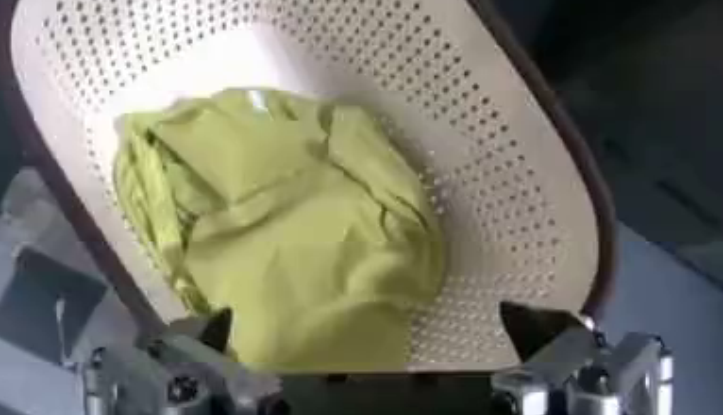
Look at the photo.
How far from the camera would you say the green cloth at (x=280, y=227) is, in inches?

21

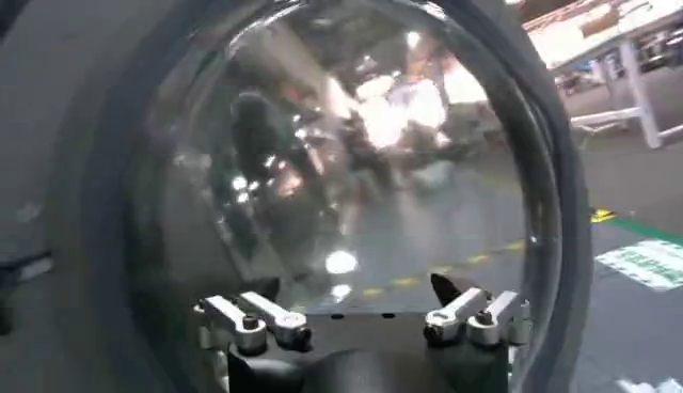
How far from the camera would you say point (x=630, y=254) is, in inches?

47

